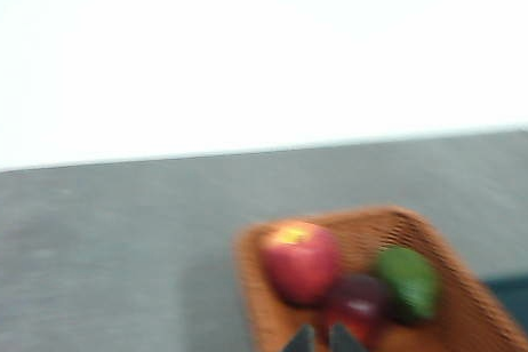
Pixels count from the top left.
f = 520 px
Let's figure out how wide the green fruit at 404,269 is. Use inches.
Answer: roughly 1.6 inches
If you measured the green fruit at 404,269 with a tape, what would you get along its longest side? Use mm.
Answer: close to 73 millimeters
